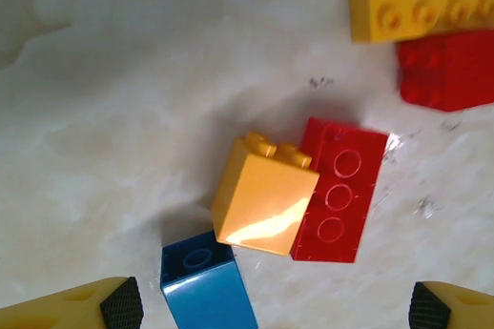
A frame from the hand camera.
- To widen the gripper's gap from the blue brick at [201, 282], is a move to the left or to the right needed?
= right
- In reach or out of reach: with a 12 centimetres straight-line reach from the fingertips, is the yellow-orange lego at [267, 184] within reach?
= yes
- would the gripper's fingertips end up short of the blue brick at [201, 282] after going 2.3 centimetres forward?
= yes
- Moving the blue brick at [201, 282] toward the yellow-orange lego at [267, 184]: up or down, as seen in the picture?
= up
